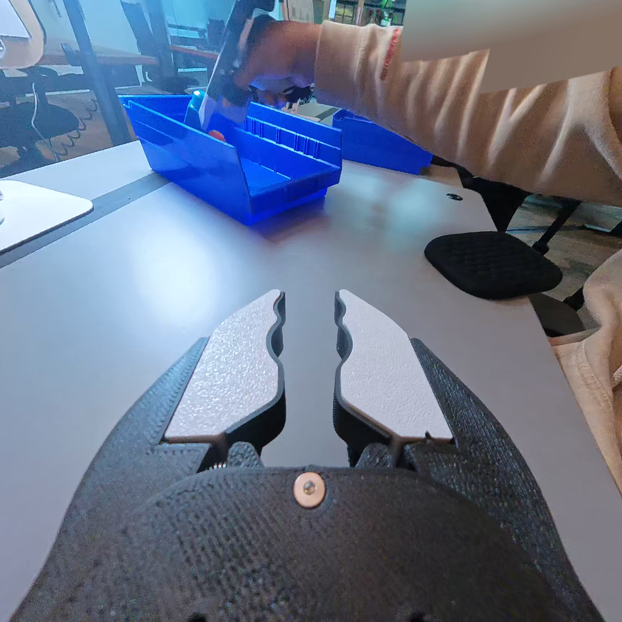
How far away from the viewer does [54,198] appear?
0.357m

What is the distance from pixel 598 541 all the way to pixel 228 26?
21.82 inches

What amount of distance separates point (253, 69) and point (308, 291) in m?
0.288

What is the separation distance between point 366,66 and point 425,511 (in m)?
0.418

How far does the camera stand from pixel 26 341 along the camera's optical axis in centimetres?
20.9

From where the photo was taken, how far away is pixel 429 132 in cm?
33.6

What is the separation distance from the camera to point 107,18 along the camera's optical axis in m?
3.515

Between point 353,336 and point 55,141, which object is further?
point 55,141

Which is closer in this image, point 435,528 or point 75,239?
point 435,528

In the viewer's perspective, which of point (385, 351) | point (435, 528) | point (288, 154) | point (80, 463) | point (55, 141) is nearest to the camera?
point (435, 528)

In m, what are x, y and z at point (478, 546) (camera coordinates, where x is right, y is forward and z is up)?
(0.028, 0.043, -0.039)

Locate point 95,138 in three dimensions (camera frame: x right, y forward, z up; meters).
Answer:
(-2.070, 2.505, 1.659)

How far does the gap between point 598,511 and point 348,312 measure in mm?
229

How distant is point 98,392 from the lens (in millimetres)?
189

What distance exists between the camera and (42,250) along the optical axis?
287mm

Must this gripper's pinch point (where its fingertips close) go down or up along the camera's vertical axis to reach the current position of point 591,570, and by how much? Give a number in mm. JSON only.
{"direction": "down", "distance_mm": 159}

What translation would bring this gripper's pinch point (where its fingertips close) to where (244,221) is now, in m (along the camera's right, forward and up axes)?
(-0.094, 0.226, 0.118)

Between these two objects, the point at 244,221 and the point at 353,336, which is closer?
the point at 353,336

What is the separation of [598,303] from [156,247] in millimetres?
499

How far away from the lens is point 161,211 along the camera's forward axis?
37.6 centimetres

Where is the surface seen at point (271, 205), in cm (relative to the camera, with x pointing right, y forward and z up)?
(-5.6, 36.6, 14.9)

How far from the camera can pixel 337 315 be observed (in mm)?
124

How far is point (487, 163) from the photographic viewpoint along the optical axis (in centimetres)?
34.2

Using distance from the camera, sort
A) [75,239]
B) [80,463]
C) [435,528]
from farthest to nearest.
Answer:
[75,239], [80,463], [435,528]

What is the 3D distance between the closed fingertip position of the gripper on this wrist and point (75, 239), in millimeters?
331

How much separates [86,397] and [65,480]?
2.06 inches

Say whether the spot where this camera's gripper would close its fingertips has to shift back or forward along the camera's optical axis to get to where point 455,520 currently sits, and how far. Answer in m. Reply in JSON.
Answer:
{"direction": "back", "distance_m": 0.098}
